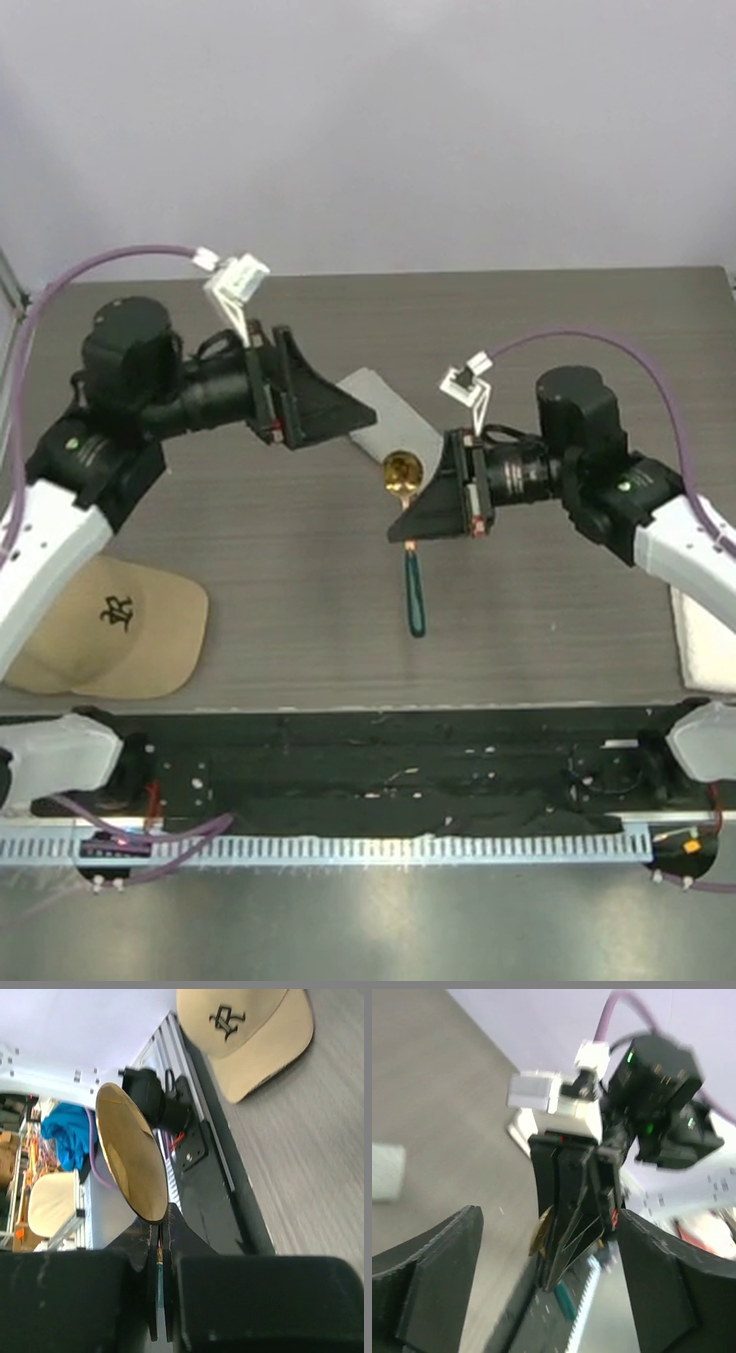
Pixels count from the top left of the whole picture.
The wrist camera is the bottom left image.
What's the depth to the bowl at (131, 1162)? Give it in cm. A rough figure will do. ~12 centimeters
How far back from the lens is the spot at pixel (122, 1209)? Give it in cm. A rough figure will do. ~69 centimeters
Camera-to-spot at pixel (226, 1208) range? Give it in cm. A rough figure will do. ~44 centimeters
